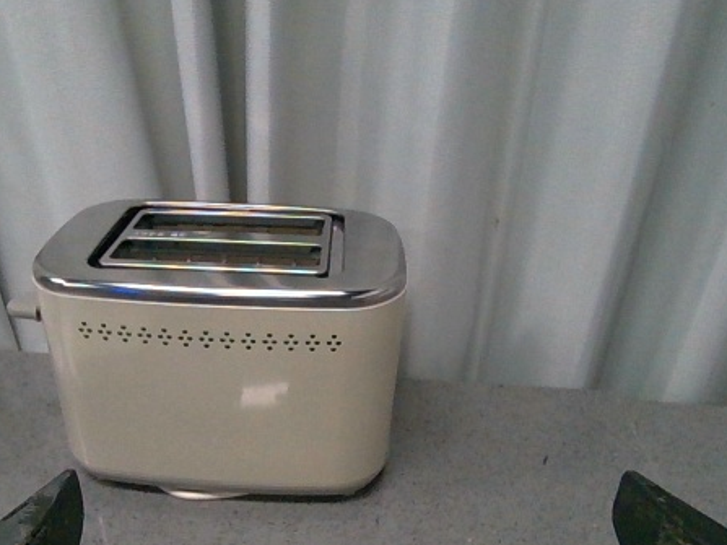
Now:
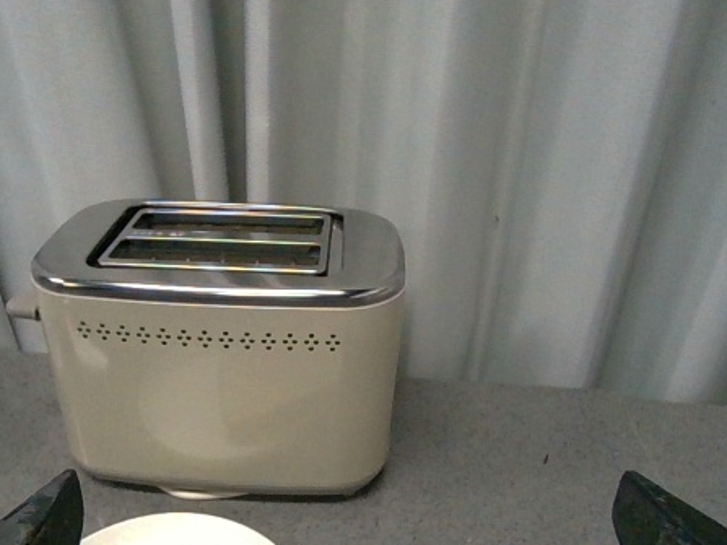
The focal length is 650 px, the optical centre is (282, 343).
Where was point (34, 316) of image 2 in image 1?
[35, 316]
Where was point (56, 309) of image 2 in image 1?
[57, 310]
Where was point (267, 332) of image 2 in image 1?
[268, 333]
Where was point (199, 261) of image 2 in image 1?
[200, 261]
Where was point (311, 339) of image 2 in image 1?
[312, 339]
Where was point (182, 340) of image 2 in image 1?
[184, 341]
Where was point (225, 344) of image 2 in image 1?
[226, 344]
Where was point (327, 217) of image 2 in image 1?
[328, 218]
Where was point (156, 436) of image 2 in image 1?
[157, 436]
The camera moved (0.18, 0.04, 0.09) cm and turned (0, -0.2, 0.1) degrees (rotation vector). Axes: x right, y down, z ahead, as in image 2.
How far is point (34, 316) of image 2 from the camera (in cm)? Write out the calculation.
Same point in image 1: (35, 316)
Lens distortion: small
Without the rotation = (35, 316) rotated by (0, 0.2, -0.1) degrees = (38, 316)
Shift in x = 38 − 34 = 4 px, too small to triangulate
Depth by eye ≈ 45.6 cm
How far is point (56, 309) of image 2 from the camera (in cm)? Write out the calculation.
Same point in image 1: (57, 310)
Lens distortion: small
Without the rotation = (57, 310) rotated by (0, 0.2, -0.1) degrees = (59, 310)
Shift in x = 59 − 56 = 3 px, too small to triangulate
Depth by eye ≈ 41.7 cm
